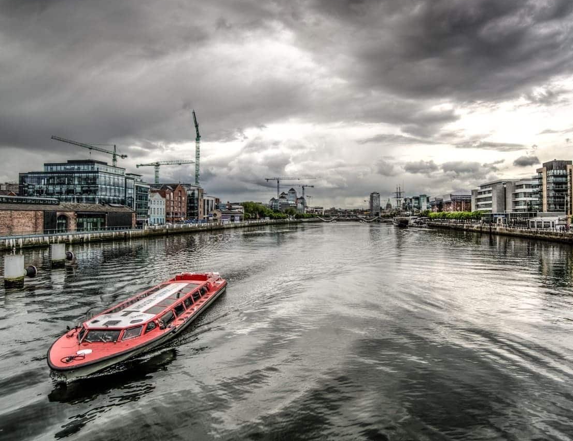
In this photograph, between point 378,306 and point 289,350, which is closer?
point 289,350

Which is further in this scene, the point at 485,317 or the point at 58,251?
the point at 58,251

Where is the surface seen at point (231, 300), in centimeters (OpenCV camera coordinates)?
(-522, 758, 3308)

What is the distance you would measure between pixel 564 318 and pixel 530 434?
1776 centimetres

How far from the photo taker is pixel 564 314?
2850cm

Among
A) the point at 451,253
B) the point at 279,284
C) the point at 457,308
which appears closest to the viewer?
the point at 457,308

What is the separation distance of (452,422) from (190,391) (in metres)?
11.5

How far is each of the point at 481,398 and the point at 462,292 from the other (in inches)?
845

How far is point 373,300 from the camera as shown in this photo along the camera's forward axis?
33286mm

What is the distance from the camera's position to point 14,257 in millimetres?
34600

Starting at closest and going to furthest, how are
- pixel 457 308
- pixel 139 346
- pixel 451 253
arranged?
pixel 139 346 < pixel 457 308 < pixel 451 253

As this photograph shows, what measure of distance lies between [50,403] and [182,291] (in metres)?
13.8

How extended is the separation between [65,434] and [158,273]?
31.7 m

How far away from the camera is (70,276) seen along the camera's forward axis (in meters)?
41.5

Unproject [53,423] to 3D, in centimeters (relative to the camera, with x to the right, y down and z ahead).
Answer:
(-953, 829, 1424)

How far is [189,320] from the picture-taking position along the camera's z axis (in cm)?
2501

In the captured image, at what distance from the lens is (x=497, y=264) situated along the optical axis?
5480cm

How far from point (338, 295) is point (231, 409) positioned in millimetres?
21244

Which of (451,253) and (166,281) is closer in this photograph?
(166,281)

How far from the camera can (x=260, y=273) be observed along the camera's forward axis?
47575mm

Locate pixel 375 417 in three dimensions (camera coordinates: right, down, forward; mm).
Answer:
(3699, 8244, 15004)

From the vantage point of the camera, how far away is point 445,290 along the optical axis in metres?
37.2

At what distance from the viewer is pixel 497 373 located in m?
18.8
